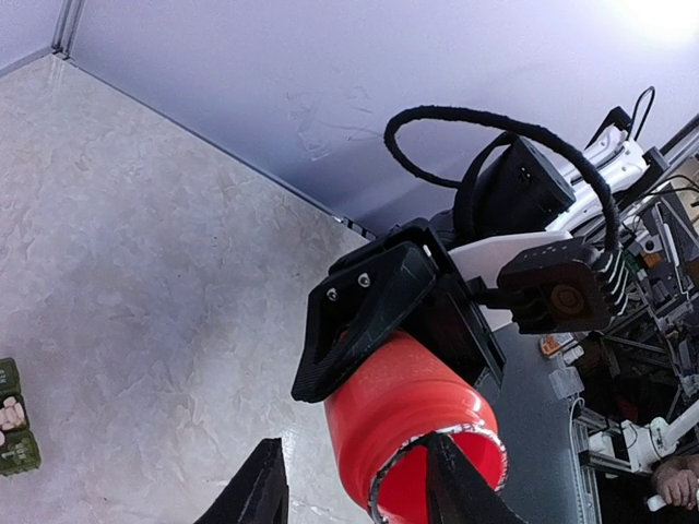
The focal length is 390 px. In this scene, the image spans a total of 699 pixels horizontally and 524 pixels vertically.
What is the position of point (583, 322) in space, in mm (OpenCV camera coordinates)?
(94, 24, 136)

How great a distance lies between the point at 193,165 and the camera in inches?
19.73

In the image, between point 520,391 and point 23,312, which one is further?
point 520,391

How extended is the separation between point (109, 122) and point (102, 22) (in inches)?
9.62

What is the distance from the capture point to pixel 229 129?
62.0 cm

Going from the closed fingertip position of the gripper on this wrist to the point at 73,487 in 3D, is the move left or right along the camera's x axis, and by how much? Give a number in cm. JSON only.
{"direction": "left", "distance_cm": 21.6}

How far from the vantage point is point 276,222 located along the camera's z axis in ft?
1.750

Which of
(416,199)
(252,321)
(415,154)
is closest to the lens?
(252,321)

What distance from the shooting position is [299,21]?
49.0 centimetres

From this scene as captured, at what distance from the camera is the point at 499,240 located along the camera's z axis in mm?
177

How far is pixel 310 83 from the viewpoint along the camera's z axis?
1.829ft

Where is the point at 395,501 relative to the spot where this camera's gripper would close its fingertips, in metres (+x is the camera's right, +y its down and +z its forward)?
(0.012, 0.019, 0.003)

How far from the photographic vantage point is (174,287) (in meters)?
0.377

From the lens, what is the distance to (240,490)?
0.220ft

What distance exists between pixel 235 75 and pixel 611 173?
0.546 m

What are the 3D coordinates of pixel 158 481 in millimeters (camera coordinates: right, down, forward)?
(-158, 181, 255)

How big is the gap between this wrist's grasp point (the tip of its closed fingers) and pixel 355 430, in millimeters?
11

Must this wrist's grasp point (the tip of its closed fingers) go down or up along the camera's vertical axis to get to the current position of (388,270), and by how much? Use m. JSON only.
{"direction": "up", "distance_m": 0.048}

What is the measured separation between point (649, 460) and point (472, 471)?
106.8 cm

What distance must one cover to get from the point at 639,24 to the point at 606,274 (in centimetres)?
59.1

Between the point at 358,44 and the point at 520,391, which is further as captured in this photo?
the point at 520,391

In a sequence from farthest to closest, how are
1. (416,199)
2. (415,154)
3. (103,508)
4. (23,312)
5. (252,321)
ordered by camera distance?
(416,199) > (415,154) > (252,321) > (23,312) > (103,508)

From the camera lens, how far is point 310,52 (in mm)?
523

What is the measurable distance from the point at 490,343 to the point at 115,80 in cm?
72.7

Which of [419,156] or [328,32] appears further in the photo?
[419,156]

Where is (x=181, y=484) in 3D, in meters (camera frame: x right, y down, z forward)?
(-0.141, 0.186, 0.265)

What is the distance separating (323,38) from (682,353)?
3.425 metres
